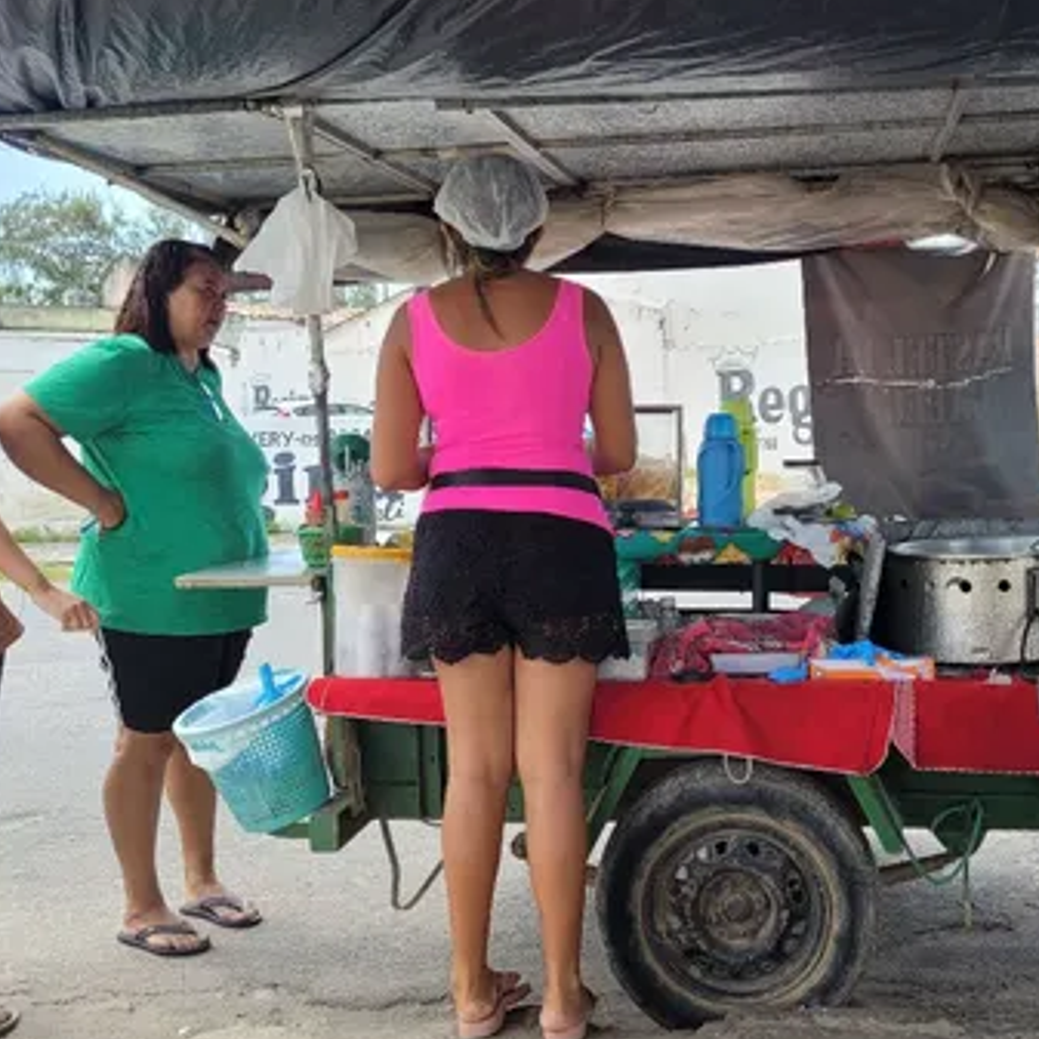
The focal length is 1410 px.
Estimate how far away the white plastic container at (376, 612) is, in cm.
362.3
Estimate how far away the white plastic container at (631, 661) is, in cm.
346.7
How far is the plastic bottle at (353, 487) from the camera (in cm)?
409.0
